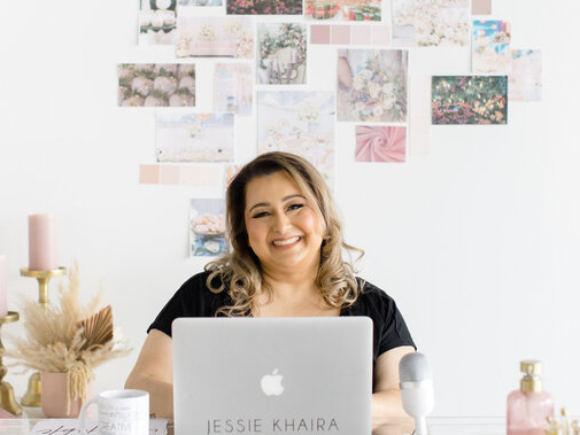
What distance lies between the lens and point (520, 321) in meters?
2.90

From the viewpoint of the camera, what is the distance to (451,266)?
114 inches

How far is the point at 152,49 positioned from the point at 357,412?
62.3 inches

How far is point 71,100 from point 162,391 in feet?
3.60

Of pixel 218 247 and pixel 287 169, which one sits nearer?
pixel 287 169

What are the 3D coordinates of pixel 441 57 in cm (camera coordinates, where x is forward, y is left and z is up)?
(284, -46, 48)

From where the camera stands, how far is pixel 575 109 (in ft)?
9.40

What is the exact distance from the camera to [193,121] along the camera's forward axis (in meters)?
2.83

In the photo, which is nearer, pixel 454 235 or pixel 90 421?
pixel 90 421

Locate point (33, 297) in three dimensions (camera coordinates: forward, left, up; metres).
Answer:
(2.86, 0.78, -0.24)

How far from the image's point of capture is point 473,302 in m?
2.89

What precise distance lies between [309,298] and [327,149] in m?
0.58

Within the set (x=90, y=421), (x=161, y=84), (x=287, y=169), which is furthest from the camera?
(x=161, y=84)

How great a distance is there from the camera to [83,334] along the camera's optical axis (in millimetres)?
2545

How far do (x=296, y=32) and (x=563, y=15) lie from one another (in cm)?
81

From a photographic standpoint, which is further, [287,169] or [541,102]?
[541,102]

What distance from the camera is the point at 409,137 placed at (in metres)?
2.85

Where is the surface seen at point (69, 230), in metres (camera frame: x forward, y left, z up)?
(2.83, 0.67, -0.04)

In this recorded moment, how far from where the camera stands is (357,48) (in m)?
2.83

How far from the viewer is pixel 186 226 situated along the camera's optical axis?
9.35 ft

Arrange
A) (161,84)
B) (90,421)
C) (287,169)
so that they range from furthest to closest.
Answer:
1. (161,84)
2. (287,169)
3. (90,421)

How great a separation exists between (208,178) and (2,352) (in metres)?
0.78

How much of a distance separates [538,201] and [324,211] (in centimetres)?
81
